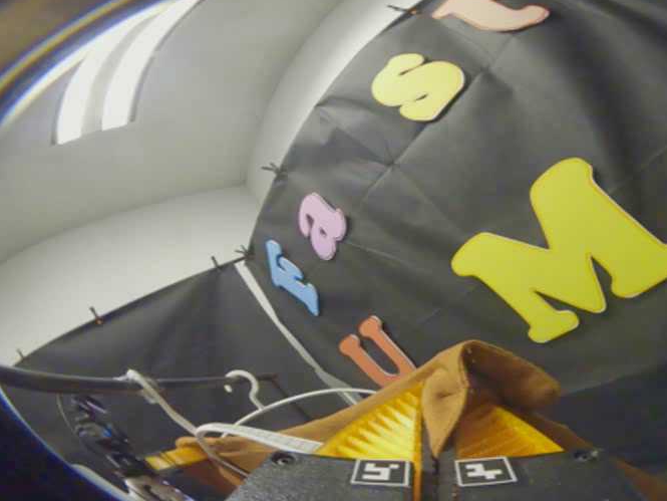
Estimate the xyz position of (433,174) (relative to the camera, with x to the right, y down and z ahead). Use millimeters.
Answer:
(184, -174, 556)

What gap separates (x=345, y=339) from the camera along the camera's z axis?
0.966 m

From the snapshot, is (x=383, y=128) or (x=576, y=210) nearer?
(x=576, y=210)

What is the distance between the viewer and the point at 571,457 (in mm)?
43

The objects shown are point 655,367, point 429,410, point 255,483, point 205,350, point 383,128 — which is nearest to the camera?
point 255,483

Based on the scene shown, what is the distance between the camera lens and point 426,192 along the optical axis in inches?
23.01

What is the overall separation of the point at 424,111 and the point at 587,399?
78.5cm

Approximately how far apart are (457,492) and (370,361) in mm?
926

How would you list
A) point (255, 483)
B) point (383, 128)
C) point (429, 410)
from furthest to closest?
1. point (383, 128)
2. point (429, 410)
3. point (255, 483)

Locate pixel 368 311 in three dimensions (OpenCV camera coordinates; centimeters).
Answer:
(9.8, 19.8, 85.4)

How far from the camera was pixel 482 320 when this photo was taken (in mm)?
580

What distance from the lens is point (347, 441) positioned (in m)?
0.086

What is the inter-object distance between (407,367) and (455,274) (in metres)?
0.390

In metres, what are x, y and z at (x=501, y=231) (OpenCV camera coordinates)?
(0.290, -0.046, 0.479)

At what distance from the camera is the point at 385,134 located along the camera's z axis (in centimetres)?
62.3

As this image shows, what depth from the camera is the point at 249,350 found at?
108.4 centimetres

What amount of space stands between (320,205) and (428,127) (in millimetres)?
424

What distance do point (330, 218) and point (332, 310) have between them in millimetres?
337

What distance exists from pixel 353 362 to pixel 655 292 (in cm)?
91.3

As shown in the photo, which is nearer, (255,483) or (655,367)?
(255,483)

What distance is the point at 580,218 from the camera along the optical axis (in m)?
0.347

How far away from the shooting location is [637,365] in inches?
11.70

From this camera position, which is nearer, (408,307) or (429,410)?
(429,410)
